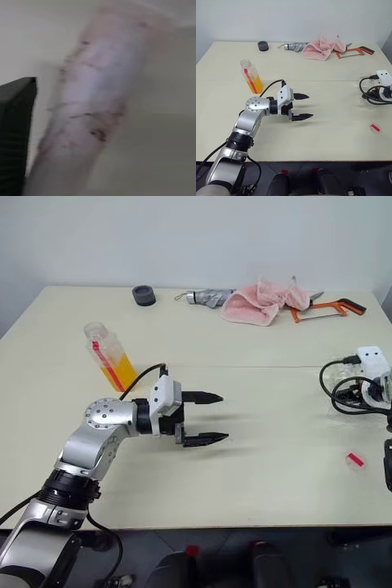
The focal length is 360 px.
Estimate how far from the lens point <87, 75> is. 94 millimeters.
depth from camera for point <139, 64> 97 millimeters.
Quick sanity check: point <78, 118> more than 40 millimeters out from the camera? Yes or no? Yes.
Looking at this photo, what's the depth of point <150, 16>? 106 millimeters.
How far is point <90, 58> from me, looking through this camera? 95 millimeters.
